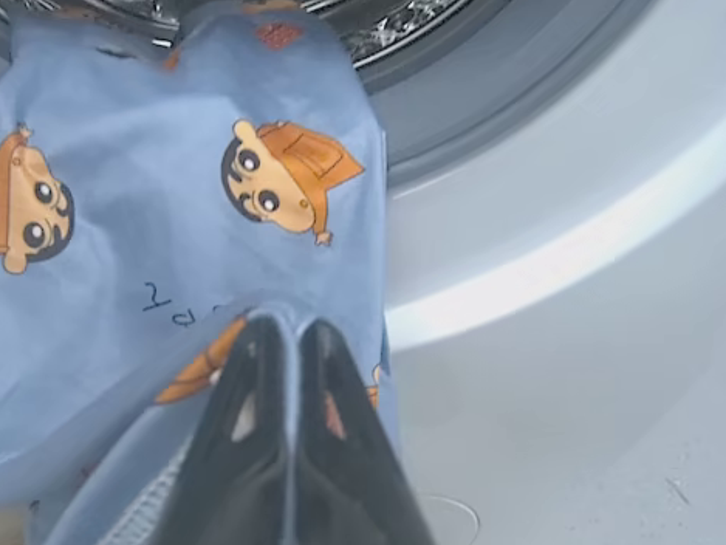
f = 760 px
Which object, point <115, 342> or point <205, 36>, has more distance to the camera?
point <205, 36>

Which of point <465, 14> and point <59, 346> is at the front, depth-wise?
point <59, 346>

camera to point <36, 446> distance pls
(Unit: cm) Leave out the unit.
27.1

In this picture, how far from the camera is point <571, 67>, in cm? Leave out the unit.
28.9

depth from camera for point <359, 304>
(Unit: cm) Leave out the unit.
30.1

